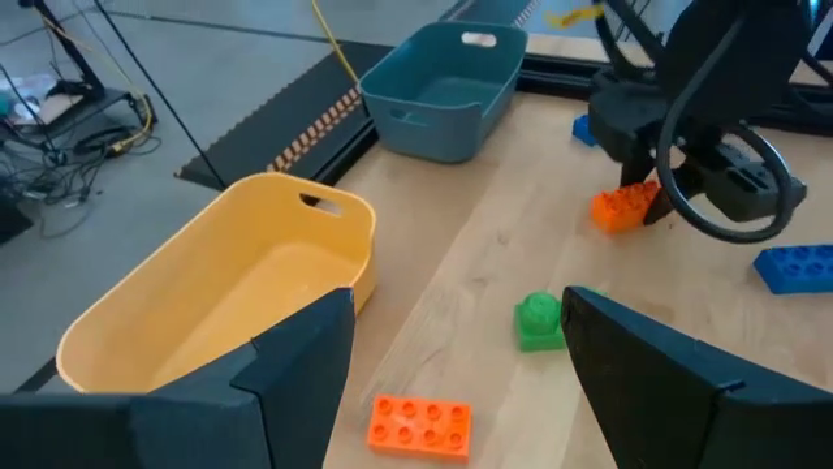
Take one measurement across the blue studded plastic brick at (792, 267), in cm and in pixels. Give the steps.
True size ≈ 3.5 cm
Edges: (792, 246), (794, 292)
Apparent size = sqrt((794 - 792)^2 + (292 - 246)^2) = 46 px
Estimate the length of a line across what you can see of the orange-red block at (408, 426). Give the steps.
True size ≈ 6.2 cm
Edges: (371, 422), (468, 433)
Apparent size = sqrt((468 - 371)^2 + (433 - 422)^2) = 98 px
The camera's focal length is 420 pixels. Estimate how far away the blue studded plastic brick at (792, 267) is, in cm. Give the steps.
Distance from the camera = focal length * true size / apparent size = 420 * 3.5 / 46 = 32.0 cm
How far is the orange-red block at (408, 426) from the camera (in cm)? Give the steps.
Distance from the camera = focal length * true size / apparent size = 420 * 6.2 / 98 = 26.6 cm
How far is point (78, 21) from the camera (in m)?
3.287
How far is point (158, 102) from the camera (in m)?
2.475
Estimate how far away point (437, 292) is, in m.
0.358
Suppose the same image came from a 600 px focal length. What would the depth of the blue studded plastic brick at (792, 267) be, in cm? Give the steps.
Distance from the camera = focal length * true size / apparent size = 600 * 3.5 / 46 = 45.7 cm
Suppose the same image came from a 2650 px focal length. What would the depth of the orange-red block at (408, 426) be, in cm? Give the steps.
Distance from the camera = focal length * true size / apparent size = 2650 * 6.2 / 98 = 167.7 cm
